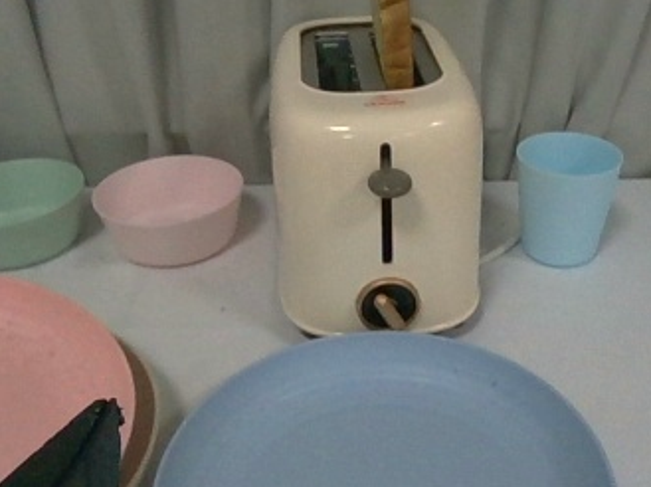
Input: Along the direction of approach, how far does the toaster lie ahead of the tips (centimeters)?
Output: 33.1 centimeters
